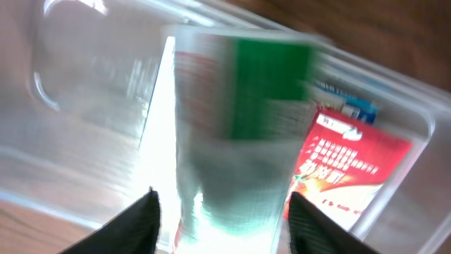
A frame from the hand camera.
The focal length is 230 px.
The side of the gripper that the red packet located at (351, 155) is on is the right.
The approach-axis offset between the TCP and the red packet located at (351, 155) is 5.4 centimeters.
